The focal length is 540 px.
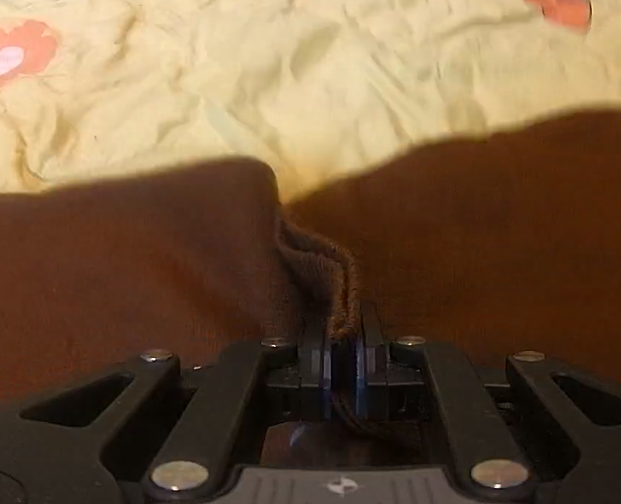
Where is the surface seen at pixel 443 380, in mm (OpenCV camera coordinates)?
(22, 22, 89)

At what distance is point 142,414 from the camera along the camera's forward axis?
0.261ft

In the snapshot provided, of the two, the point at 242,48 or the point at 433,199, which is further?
the point at 242,48

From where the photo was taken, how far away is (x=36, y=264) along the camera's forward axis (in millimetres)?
178

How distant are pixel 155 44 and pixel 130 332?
0.206 metres

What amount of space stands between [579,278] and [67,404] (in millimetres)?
165

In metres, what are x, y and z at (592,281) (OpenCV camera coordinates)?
(0.100, 0.012, 0.176)

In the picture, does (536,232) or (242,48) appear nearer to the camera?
(536,232)

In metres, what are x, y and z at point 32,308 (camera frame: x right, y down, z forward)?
(-0.093, 0.021, 0.166)

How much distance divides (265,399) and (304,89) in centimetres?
19.4

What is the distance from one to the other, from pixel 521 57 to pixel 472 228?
14.7cm

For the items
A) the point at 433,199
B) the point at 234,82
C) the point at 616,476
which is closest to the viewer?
the point at 616,476

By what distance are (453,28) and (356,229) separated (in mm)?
177

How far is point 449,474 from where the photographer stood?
2.56 inches

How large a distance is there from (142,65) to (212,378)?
0.244 m

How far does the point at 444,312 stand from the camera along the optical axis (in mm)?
168

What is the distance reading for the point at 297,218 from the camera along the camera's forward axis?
0.203 metres

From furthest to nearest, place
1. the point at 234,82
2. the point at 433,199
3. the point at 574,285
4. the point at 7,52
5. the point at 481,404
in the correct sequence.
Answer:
1. the point at 7,52
2. the point at 234,82
3. the point at 433,199
4. the point at 574,285
5. the point at 481,404

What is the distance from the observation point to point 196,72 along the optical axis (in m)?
0.275

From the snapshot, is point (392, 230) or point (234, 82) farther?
point (234, 82)

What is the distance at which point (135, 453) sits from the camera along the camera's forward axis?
75mm

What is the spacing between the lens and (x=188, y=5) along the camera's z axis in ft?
1.086

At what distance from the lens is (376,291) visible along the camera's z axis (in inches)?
6.94
